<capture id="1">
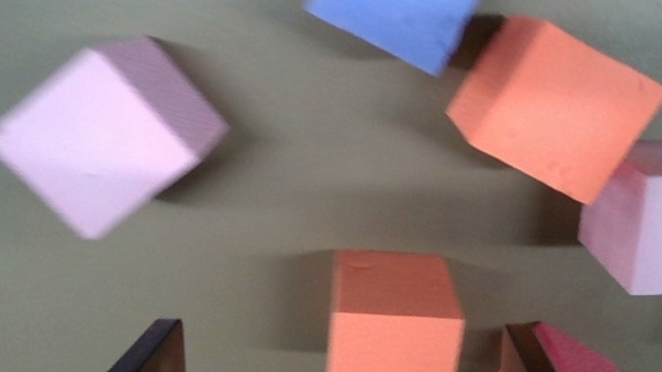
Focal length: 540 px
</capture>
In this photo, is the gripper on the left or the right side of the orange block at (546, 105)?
Left.
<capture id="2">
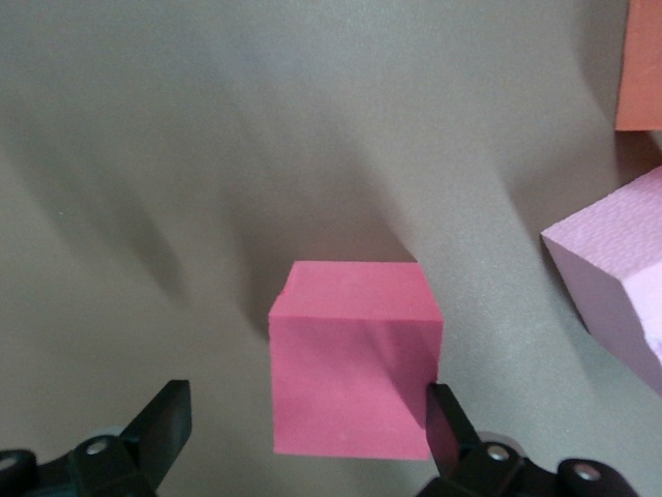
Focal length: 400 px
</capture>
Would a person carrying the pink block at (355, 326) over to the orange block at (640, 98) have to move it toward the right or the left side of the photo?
Right.
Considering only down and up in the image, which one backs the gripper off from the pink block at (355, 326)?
Down.
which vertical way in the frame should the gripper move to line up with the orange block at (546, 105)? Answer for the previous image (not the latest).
Up.
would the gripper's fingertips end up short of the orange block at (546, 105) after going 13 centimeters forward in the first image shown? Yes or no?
No.
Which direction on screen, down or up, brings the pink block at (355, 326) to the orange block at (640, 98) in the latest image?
Up.
